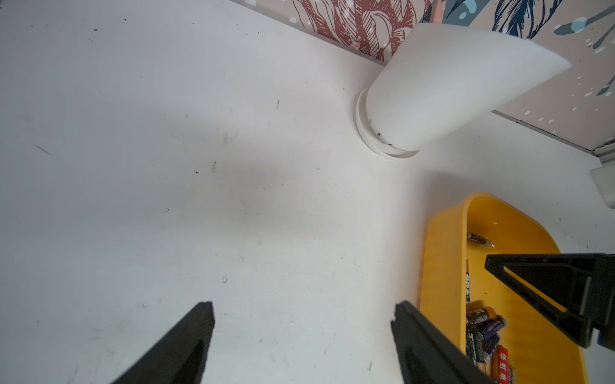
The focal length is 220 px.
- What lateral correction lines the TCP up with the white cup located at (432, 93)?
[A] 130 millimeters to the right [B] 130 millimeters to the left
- A
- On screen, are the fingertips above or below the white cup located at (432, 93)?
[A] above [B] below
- B
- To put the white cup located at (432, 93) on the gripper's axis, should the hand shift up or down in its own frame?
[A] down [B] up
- B
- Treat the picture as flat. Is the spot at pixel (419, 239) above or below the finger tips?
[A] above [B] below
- A
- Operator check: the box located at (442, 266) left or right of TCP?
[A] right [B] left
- A
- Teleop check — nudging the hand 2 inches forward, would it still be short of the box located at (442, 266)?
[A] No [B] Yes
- B
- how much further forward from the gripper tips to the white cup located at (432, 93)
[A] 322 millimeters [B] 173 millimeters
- B
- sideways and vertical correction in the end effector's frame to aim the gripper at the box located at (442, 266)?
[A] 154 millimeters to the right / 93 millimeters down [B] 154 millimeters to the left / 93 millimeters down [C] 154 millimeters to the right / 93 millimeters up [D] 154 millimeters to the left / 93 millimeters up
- A
